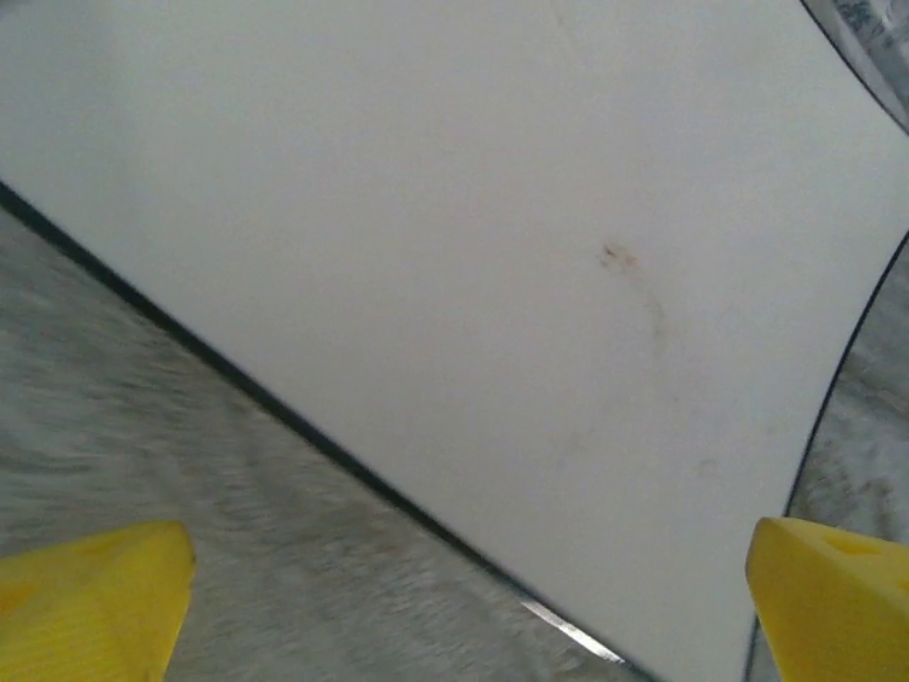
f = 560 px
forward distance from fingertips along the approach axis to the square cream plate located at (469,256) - 6.9 centimeters.
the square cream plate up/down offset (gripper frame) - Up by 3.0 centimeters.
